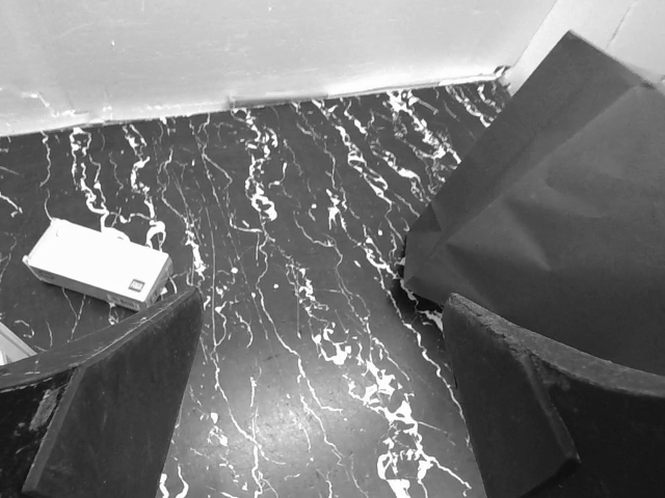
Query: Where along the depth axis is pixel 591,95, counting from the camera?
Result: 31.5 centimeters
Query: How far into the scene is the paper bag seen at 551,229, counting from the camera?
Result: 33.2 centimeters
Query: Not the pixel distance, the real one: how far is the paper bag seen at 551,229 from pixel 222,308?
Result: 31.5 centimeters
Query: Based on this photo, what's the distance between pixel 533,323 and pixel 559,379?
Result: 35.2 centimeters
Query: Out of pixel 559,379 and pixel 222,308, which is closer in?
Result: Pixel 559,379
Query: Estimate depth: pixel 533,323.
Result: 38.8 centimeters
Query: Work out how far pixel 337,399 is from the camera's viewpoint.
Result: 39.6 centimeters
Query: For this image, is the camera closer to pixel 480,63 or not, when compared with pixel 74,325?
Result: No
